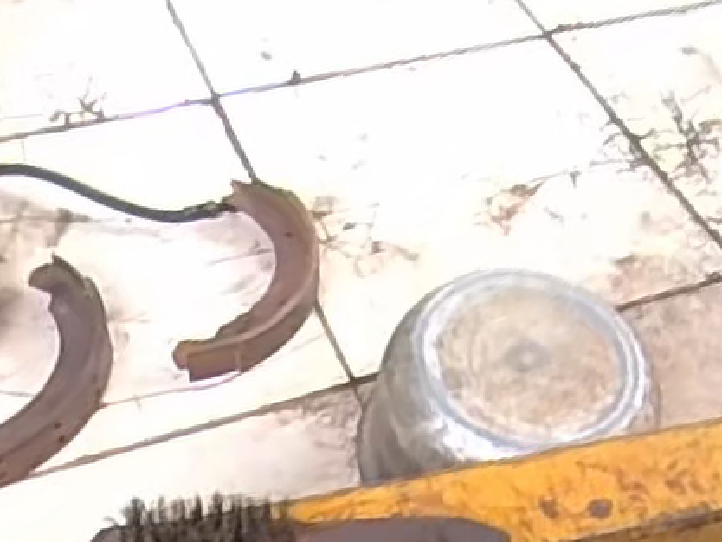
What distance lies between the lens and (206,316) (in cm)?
102.8

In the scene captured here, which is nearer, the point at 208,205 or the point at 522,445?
the point at 522,445

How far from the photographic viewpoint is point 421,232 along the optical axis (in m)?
1.095

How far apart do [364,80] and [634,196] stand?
326 mm

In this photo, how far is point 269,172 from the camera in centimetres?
115.3

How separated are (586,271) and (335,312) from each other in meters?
0.243

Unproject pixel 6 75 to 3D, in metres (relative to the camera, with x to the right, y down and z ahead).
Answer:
(-0.372, -0.206, 1.218)

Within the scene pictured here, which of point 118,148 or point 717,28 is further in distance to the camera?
point 717,28

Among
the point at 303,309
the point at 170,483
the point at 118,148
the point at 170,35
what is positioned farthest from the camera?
the point at 170,35

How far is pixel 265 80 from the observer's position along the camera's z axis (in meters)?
1.252

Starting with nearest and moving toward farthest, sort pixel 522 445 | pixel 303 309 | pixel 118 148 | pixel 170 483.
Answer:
pixel 522 445, pixel 170 483, pixel 303 309, pixel 118 148

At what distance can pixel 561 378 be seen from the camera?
0.830m

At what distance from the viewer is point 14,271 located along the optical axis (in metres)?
1.039

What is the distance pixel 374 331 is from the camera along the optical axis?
100.3 cm

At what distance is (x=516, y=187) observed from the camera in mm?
1143

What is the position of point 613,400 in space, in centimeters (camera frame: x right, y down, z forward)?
(18.1, 9.3, 81.7)

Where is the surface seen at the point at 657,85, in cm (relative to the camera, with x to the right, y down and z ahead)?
(33.2, -20.8, 126.8)

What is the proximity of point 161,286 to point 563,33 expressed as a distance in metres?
0.583

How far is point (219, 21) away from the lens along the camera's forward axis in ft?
4.329

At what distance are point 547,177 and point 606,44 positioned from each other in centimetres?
26.0

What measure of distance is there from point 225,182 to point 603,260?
371 millimetres

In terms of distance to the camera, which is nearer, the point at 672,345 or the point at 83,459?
the point at 83,459

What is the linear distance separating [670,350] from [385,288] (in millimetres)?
260
